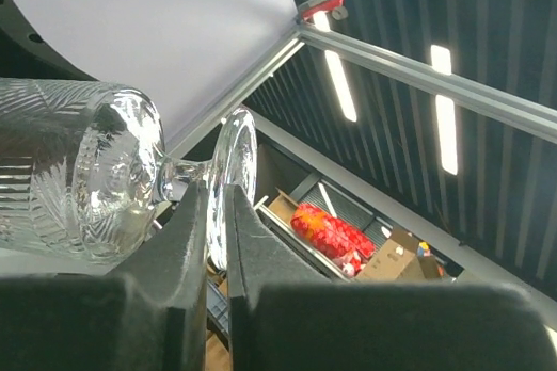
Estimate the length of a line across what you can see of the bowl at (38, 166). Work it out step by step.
Real span ≈ 6.5 cm
Edge pixels: (64, 257), (96, 81)
Span in the image = sqrt((96 - 64)^2 + (257 - 81)^2) = 179 px
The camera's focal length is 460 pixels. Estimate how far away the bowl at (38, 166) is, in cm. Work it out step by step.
Depth = focal length * real span / span in the image = 460 * 6.5 / 179 = 16.7 cm
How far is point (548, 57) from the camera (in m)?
2.45
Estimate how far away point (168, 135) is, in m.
0.92
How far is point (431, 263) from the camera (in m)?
4.36
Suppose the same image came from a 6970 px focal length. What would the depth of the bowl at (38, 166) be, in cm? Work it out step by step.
Depth = focal length * real span / span in the image = 6970 * 6.5 / 179 = 253.1 cm
